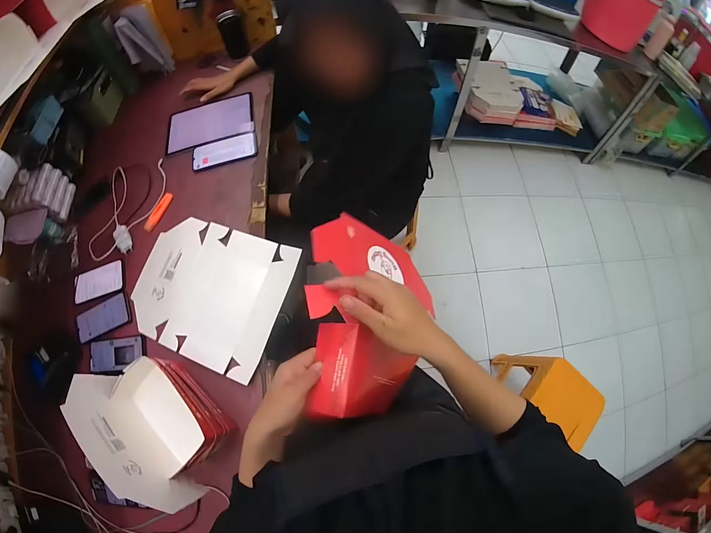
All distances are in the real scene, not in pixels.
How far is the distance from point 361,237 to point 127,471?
0.509 meters

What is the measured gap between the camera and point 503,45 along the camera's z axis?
2.096 metres

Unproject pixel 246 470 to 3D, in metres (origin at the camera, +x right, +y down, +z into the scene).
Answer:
(-0.126, 0.239, 0.340)

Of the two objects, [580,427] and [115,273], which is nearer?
[115,273]

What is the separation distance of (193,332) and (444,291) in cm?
117.2

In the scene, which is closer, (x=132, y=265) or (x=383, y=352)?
(x=383, y=352)

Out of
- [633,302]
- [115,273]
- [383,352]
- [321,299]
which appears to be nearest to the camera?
[321,299]

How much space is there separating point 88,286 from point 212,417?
1.589ft

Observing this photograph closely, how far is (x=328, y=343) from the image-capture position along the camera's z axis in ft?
1.307

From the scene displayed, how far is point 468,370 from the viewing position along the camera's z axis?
1.186 ft

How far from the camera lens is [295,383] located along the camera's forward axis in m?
0.365

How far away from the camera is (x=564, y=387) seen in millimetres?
852

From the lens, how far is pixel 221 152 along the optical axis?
77.0 cm

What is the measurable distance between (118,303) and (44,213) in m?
0.353

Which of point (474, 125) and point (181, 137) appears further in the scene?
point (474, 125)

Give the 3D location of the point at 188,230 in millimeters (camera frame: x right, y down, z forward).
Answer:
(-370, -83, 706)

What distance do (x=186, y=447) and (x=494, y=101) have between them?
1746mm

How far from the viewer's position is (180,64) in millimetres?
905

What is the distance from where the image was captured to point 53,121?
615mm

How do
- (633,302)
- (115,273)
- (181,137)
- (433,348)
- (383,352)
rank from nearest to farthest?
(433,348) → (383,352) → (115,273) → (181,137) → (633,302)

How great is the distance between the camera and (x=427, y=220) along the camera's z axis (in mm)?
1616

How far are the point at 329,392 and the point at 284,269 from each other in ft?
1.186

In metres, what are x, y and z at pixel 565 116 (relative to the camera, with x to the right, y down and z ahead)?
(1.257, -0.896, 1.644)
